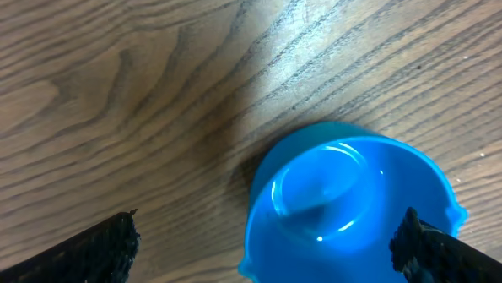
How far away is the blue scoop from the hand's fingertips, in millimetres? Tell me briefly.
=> Something like 72 mm.
